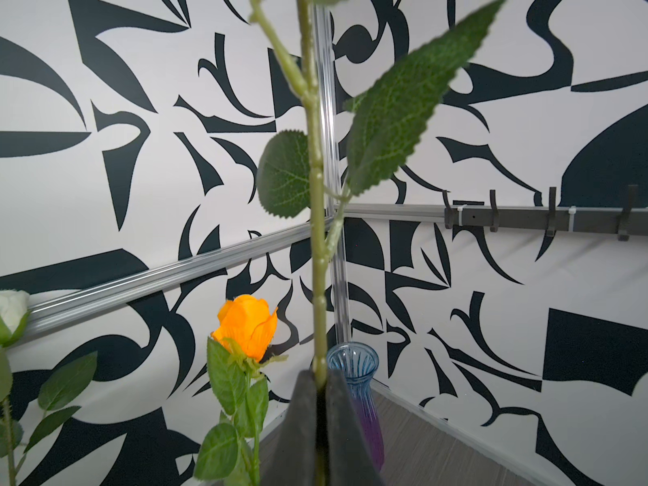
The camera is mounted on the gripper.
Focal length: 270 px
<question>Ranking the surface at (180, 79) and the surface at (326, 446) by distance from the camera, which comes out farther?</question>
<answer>The surface at (180, 79) sits farther back.</answer>
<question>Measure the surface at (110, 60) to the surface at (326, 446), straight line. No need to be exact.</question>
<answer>It's about 54cm.</answer>
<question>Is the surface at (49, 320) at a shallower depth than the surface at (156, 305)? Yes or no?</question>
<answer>yes</answer>
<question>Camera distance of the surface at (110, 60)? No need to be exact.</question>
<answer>It's roughly 39cm from the lens.</answer>
